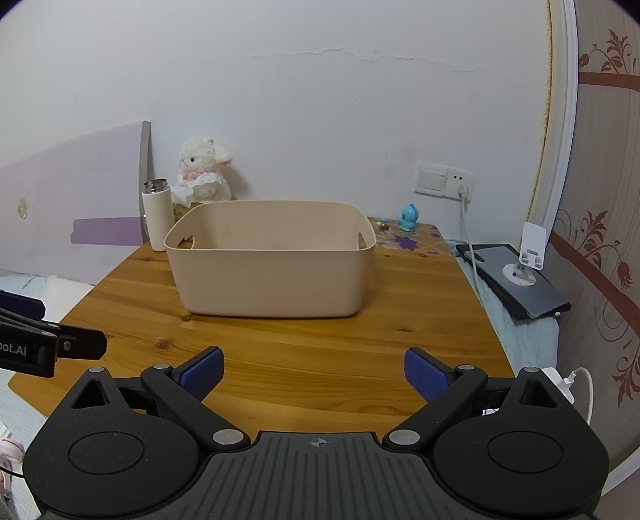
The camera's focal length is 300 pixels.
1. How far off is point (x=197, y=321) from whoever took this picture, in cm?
Around 41.9 centimetres.
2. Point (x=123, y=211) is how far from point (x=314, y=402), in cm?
They're about 82.9 centimetres apart.
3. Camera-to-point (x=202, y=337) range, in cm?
That's 39.2 centimetres.
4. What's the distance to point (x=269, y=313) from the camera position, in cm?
Close to 42.1 centimetres.
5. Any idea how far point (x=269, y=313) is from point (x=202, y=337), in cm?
Roughly 10.2 centimetres in a straight line.
